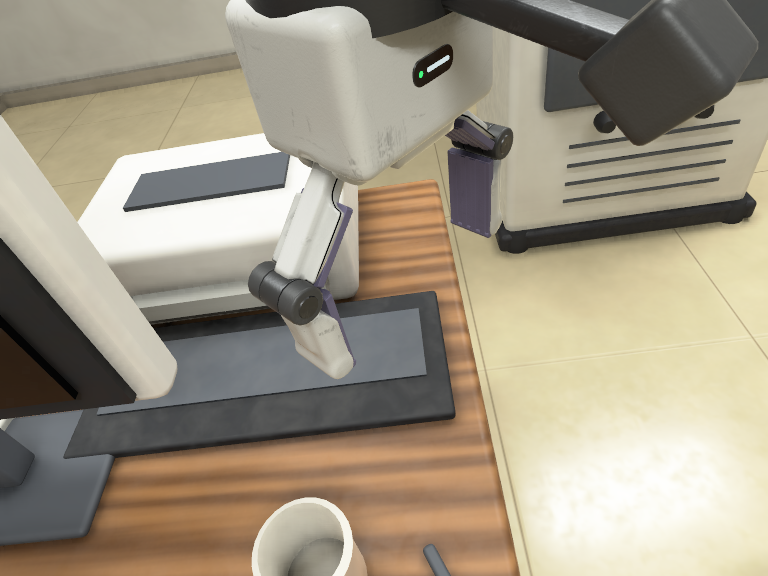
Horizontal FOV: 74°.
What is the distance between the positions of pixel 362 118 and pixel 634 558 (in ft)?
4.46

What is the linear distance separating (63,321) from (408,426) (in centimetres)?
40.0

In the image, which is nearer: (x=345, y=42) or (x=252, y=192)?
(x=345, y=42)

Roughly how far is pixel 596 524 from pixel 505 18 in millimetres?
1370

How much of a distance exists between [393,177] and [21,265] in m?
2.14

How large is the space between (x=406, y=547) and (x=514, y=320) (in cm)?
125.6

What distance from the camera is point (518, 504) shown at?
1.30 metres

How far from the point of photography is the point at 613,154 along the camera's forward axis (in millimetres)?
1707

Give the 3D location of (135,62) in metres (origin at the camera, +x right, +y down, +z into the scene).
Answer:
(-1.842, -1.671, 3.790)

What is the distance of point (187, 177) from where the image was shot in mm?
843

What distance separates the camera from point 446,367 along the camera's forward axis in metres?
0.68

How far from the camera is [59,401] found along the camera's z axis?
1.594 ft

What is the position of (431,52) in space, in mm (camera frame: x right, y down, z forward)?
(14, -70, 152)

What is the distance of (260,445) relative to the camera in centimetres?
66.0

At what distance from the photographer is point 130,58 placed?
3.77 meters

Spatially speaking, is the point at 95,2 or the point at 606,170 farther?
the point at 95,2

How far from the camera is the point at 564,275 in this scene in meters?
1.83

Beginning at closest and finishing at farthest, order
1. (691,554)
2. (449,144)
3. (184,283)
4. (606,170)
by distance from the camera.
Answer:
1. (184,283)
2. (691,554)
3. (606,170)
4. (449,144)

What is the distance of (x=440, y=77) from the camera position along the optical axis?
16.0cm

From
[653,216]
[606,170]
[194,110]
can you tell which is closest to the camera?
[606,170]

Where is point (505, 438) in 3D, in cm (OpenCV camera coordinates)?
(33.9, 42.0, 142.7)

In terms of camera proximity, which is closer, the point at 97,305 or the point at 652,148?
the point at 97,305

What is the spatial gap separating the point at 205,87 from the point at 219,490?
141.62 inches
